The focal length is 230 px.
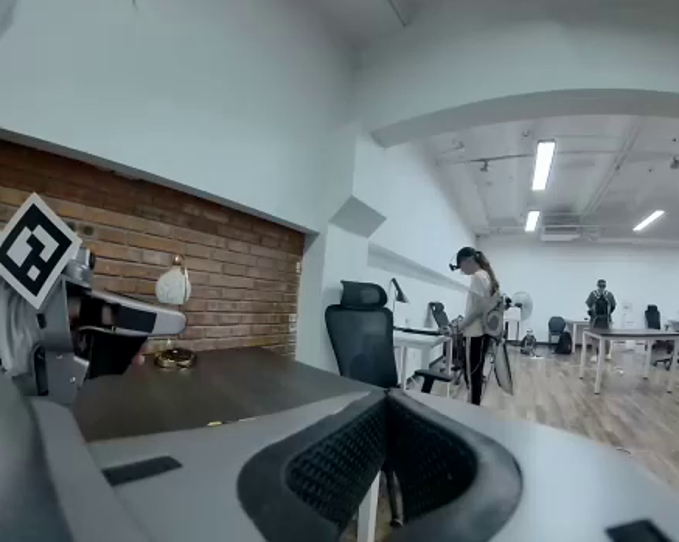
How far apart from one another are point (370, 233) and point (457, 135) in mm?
2073

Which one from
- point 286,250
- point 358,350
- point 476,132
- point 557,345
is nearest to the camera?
point 358,350

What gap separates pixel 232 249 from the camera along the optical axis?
44.04 inches

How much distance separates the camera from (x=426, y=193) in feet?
8.96

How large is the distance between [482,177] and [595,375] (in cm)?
370.0

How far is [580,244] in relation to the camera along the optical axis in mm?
3542

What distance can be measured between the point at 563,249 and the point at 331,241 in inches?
219.27

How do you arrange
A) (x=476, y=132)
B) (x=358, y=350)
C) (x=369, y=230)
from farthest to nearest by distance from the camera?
(x=476, y=132) > (x=369, y=230) > (x=358, y=350)

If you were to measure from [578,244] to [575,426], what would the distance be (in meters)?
4.57

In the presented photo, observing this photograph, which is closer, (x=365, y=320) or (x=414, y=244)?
(x=365, y=320)

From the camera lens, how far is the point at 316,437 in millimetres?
68

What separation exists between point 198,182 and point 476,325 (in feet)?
6.32

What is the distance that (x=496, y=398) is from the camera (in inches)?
79.24

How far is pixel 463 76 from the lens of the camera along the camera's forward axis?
1010mm

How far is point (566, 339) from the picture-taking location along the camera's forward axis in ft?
11.21

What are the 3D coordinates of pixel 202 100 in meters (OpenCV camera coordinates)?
(-0.592, -0.687, 0.816)

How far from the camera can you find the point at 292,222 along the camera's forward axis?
1.23 m

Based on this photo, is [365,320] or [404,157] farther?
[404,157]

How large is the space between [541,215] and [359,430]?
230.47 inches

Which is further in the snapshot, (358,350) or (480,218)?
(480,218)

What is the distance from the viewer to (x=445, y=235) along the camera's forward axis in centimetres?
332.0

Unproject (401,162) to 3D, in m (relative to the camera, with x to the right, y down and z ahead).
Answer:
(0.598, -1.119, 2.212)

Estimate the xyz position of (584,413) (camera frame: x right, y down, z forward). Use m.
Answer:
(2.288, 1.434, 1.272)
